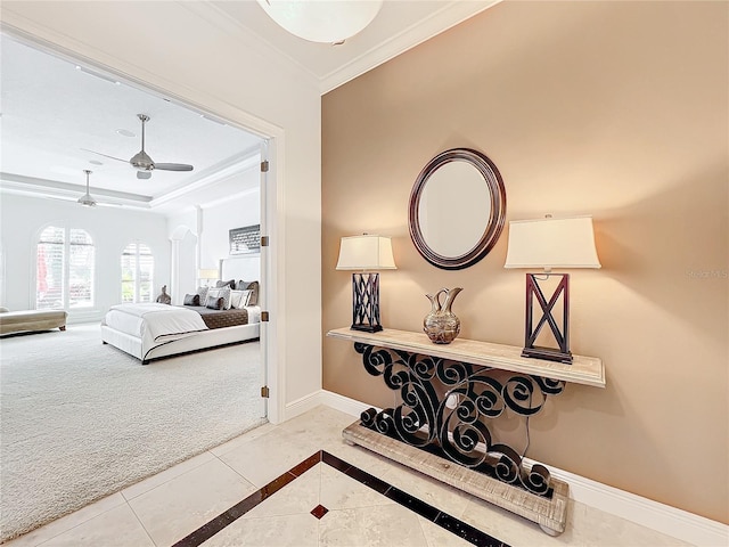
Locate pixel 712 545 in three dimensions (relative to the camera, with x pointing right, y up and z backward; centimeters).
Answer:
(153, -119, -136)

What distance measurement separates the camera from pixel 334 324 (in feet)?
9.15

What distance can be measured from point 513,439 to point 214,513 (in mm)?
1713

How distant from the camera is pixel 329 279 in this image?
283 cm

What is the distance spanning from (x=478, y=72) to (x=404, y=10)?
675 millimetres

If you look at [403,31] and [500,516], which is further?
[403,31]

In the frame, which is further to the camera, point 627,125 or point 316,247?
point 316,247

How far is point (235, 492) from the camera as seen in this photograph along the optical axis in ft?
5.69

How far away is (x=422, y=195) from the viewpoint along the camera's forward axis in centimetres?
225

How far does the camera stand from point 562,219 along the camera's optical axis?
1.45 m

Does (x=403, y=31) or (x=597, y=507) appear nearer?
(x=597, y=507)

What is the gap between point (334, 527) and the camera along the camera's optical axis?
1.50 metres

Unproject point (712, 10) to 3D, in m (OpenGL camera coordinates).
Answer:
(1.55, 1.17, -1.37)

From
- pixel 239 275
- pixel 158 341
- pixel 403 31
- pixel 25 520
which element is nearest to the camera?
pixel 25 520

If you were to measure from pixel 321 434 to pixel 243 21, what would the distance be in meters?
3.04

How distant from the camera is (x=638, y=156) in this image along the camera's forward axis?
60.0 inches

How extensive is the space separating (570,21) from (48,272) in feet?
33.6

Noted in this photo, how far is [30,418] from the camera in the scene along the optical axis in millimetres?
2621

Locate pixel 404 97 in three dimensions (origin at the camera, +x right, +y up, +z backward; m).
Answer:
(0.31, 1.34, -2.35)

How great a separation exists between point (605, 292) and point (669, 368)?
1.39 ft

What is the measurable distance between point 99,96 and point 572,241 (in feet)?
15.3

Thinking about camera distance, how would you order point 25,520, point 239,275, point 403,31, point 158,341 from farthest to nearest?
point 239,275, point 158,341, point 403,31, point 25,520

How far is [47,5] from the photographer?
1.48m
